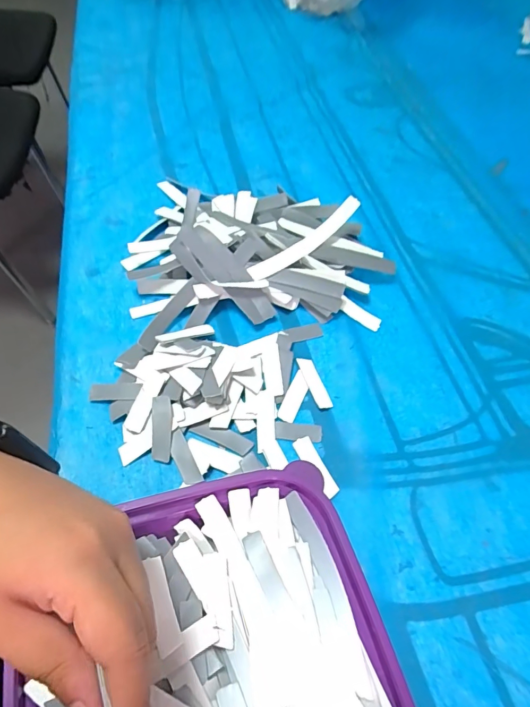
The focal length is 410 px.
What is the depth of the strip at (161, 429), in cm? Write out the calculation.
Endpoints: (161, 395), (161, 462)
Physical size ~ 4.9 cm
Apparent size = 462 - 395 = 67 px
Distance from the camera = focal length * physical size / apparent size = 410 * 4.9 / 67 = 30.0 cm
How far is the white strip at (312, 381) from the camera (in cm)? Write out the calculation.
Endpoints: (302, 358), (327, 409)
Physical size ~ 4.6 cm
Apparent size = sqrt((327 - 302)**2 + (409 - 358)**2) = 57 px
Distance from the camera = focal length * physical size / apparent size = 410 * 4.6 / 57 = 33.1 cm
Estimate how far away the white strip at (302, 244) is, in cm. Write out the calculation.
Endpoints: (253, 279), (360, 203)
Physical size ~ 12.0 cm
Apparent size = sqrt((360 - 253)**2 + (279 - 203)**2) = 131 px
Distance from the camera = focal length * physical size / apparent size = 410 * 12.0 / 131 = 37.6 cm
